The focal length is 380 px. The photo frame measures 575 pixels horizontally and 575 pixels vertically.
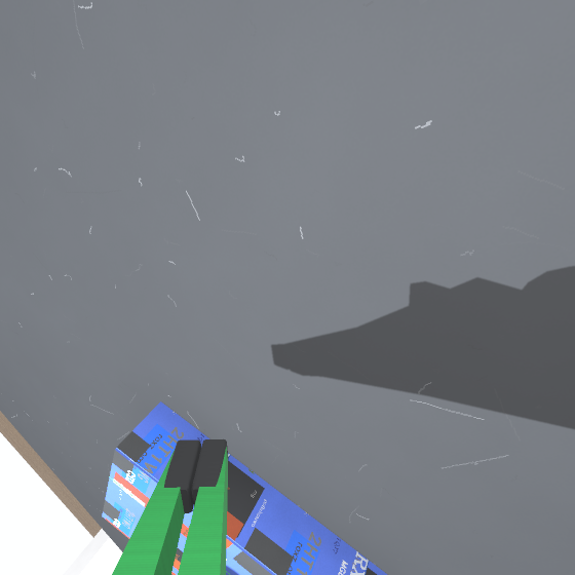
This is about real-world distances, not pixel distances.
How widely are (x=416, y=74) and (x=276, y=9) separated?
40 millimetres

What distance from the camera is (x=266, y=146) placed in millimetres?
118

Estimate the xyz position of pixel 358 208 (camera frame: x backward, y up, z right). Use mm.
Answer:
(-115, 23, 21)

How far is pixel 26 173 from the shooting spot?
17.9cm

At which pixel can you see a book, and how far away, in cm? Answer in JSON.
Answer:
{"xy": [253, 508], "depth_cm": 21.0}

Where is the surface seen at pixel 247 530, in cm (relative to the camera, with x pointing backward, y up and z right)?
(-20.2, -12.8, -2.1)

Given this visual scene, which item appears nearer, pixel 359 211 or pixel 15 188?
pixel 359 211

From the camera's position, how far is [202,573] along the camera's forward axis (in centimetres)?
8.8

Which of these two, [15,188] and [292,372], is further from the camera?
[15,188]

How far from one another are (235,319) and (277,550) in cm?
13.0

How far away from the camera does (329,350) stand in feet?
0.488

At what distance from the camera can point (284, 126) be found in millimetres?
112

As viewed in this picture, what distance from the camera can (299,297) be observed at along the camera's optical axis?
5.59 inches

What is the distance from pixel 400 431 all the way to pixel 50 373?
0.260 metres

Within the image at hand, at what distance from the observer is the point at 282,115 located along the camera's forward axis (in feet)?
0.363

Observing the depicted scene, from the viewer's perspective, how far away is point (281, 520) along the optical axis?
0.212 m

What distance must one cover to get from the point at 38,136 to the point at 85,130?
31mm

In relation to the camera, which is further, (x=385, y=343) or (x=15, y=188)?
(x=15, y=188)
